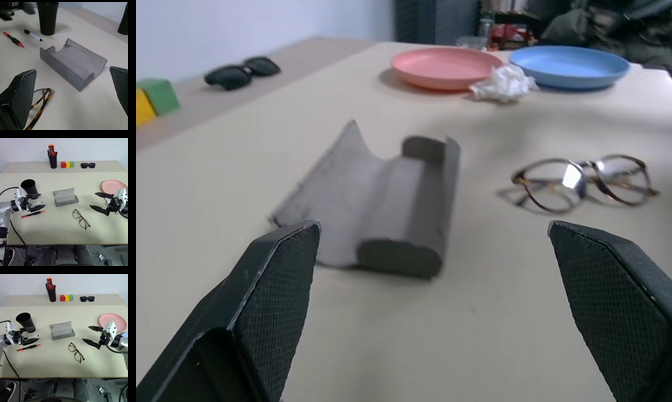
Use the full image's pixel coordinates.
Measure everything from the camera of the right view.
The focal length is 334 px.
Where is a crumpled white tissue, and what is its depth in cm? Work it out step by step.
Position in the image: (501, 83)
Endpoints: (474, 98), (526, 75)
Size in pixels = √((526 - 474)² + (98 - 75)²) = 57 px
Physical size ≈ 8.0 cm
Distance = focal length · physical size / size in pixels = 334 · 8.0 / 57 = 46.9 cm
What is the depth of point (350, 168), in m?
0.300
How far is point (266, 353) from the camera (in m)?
0.066
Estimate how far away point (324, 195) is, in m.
0.258
